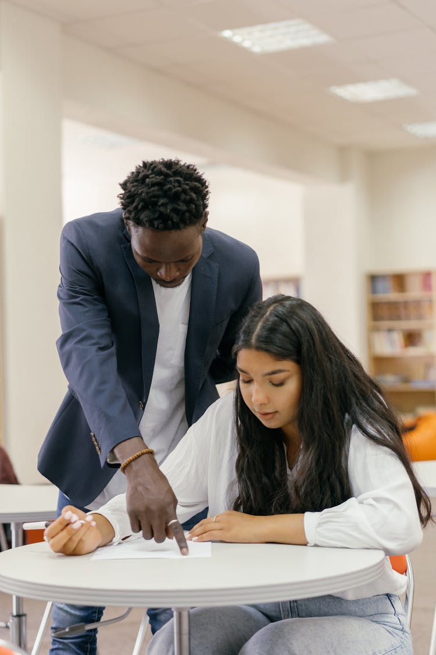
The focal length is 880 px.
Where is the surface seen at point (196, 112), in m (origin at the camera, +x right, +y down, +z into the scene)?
(-0.18, -1.82, 7.42)

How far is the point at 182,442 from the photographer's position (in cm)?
197

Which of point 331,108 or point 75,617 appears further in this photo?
point 331,108

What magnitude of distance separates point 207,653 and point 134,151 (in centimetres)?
851

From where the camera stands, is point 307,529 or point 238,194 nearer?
point 307,529

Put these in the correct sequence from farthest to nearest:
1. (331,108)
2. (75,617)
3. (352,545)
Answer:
(331,108) → (75,617) → (352,545)

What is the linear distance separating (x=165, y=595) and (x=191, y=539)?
1.43 feet

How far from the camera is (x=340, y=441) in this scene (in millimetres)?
1768

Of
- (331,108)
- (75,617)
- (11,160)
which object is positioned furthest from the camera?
(331,108)

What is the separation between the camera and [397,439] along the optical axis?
1.77 m

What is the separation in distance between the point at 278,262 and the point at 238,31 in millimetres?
5268

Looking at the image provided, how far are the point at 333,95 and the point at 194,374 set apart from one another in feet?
20.1

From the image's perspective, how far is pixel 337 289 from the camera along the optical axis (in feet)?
32.7

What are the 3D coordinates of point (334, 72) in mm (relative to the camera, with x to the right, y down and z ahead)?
(930, -2031, 6996)

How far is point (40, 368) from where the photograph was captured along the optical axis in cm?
546

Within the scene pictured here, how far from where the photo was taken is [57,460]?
2102mm

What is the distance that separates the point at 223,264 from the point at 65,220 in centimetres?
934

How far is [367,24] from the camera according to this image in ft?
19.2

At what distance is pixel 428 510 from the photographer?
1.91 m

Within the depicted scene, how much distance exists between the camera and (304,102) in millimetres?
7957

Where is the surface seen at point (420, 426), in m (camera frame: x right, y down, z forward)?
(1.57, 0.76, 6.78)

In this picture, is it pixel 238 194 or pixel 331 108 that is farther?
pixel 238 194

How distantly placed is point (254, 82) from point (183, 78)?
595 mm
